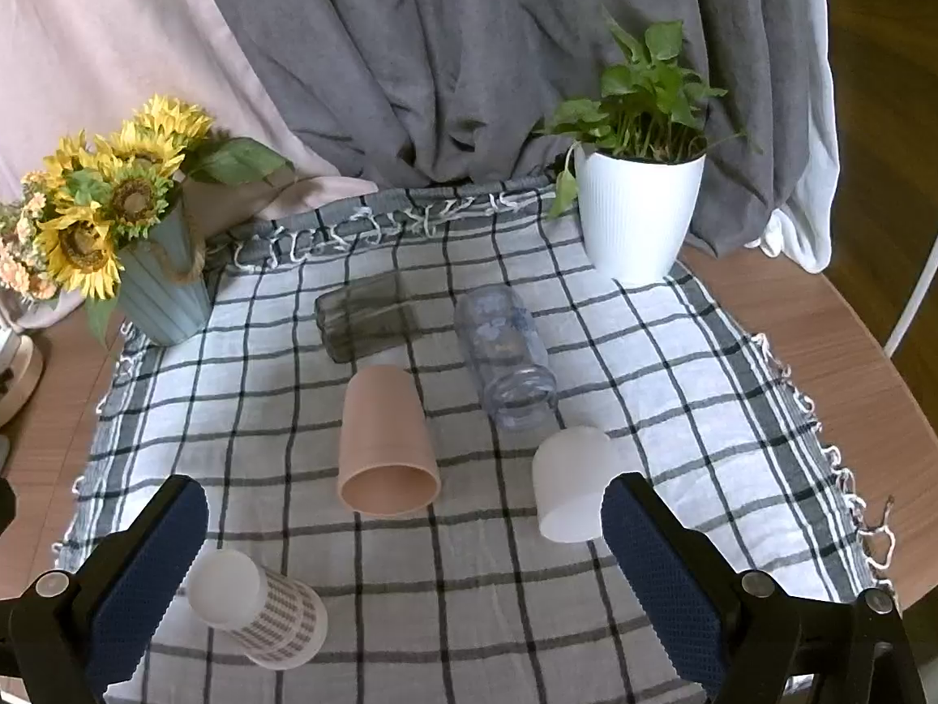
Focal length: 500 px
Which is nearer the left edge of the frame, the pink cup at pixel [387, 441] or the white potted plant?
the pink cup
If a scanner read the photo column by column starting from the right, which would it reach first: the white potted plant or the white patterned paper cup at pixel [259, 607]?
the white potted plant
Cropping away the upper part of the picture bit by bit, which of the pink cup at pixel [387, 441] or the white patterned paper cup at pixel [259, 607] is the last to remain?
the white patterned paper cup
